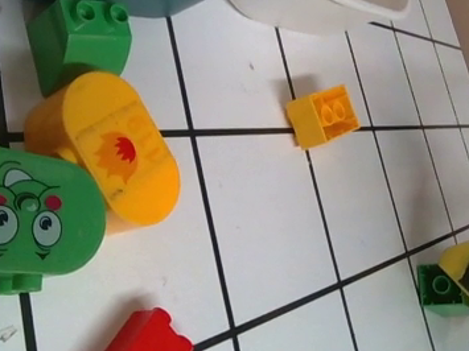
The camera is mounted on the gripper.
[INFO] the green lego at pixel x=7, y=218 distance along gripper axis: 0.060m
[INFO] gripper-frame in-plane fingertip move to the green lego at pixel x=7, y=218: 0.067m left; 0.026m down
